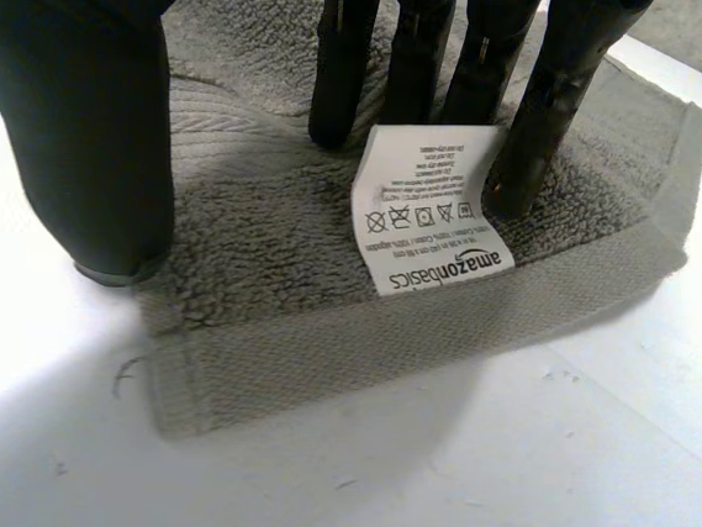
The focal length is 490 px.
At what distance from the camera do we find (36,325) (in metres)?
0.093

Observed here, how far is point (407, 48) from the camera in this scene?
0.141m

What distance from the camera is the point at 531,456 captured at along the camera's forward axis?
108 millimetres

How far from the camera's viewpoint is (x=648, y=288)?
0.547ft

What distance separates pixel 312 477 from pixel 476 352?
5.1cm

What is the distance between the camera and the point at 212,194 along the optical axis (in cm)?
12.5

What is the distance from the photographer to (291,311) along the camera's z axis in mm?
107

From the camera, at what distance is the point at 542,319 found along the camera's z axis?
0.136 m

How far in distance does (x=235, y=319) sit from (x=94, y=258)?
3.0cm

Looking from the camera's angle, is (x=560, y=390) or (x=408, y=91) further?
(x=408, y=91)

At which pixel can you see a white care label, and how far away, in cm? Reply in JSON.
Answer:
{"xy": [431, 207], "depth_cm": 14.1}

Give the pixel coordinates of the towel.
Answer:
[323,326]

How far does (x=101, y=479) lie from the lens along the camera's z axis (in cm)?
8.0

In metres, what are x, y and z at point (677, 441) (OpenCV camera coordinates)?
(0.083, 0.045, 0.126)

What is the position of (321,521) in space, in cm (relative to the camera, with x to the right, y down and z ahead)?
(-0.5, 4.5, 8.6)

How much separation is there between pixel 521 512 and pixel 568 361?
4.8 cm

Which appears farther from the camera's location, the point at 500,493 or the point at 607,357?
the point at 607,357

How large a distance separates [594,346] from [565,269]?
2.5cm

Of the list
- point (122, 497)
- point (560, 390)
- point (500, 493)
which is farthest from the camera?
point (560, 390)
